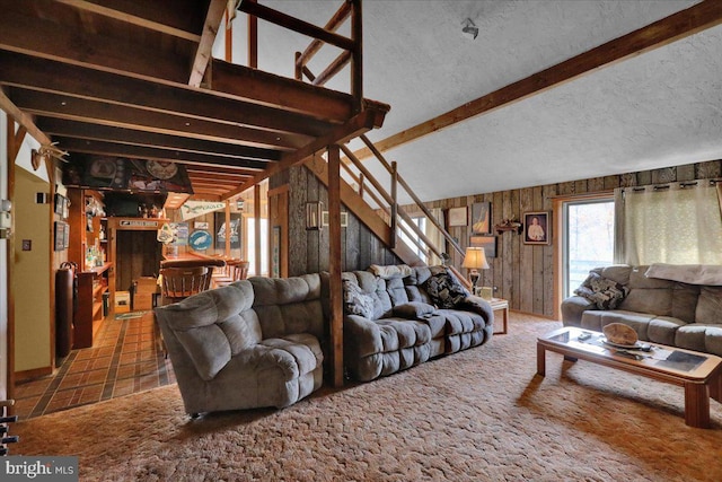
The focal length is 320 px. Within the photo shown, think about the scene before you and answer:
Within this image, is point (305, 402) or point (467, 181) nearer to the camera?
point (305, 402)

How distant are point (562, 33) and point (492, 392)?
3302 mm

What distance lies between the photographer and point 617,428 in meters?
2.30

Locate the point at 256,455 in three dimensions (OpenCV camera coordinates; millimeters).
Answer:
(-644, 1324, 2002)

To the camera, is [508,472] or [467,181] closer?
[508,472]

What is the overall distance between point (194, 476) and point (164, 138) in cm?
290

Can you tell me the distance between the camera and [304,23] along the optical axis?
2.35 m

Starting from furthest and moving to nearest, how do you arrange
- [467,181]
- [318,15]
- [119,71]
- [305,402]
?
[467,181] > [318,15] > [305,402] > [119,71]

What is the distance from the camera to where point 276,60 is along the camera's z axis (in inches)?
165

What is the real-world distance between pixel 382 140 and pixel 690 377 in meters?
4.89

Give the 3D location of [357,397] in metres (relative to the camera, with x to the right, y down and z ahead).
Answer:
(-0.03, 1.33, 2.75)

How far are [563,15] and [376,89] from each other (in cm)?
221

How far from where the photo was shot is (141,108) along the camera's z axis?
97.3 inches

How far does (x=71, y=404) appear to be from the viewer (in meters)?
2.57

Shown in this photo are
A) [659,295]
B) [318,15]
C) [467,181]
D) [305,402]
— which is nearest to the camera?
[305,402]

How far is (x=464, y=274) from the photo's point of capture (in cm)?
688

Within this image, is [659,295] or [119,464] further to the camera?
[659,295]

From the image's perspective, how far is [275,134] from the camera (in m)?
3.25

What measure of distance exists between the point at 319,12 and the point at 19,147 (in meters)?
2.81

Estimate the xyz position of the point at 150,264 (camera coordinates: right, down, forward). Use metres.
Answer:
(-4.44, 0.50, 6.84)

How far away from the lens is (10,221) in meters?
2.38

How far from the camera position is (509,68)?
3.51 m

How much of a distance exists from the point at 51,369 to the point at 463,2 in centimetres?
510
